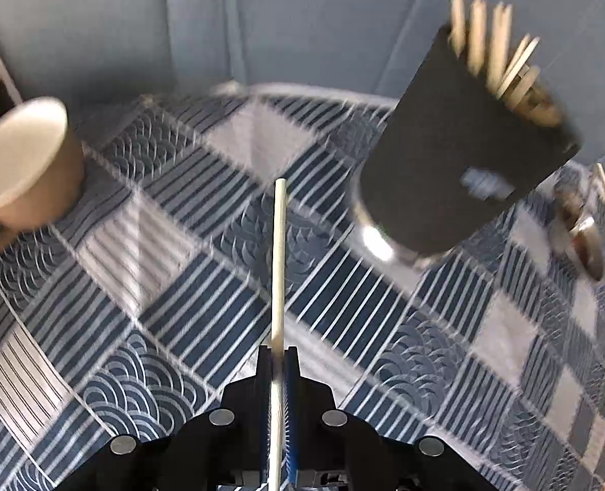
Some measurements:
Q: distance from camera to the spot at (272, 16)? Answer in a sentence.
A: The camera is 8.5 inches from the spot at (272, 16).
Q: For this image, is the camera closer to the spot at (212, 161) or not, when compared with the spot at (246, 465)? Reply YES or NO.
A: NO
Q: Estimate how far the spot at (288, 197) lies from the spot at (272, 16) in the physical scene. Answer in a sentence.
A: I get 6.4 inches.
